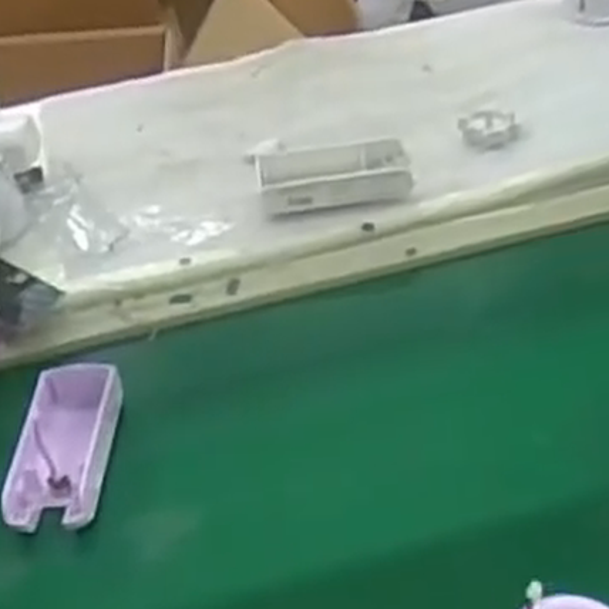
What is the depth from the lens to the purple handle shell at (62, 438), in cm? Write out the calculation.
Opposite edges: (74, 364), (33, 532)
Physical span across the line of sight: about 9.5 cm
Apparent span = sqrt((74 - 33)^2 + (532 - 364)^2) = 173 px
Focal length: about 1130 px
Depth = focal length * physical span / apparent span = 1130 * 9.5 / 173 = 62.1 cm
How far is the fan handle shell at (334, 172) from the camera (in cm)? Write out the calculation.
Opposite edges: (260, 186), (408, 167)
Physical span across the line of sight: about 10.6 cm
Apparent span = sqrt((408 - 260)^2 + (186 - 167)^2) = 149 px
Depth = focal length * physical span / apparent span = 1130 * 10.6 / 149 = 80.4 cm
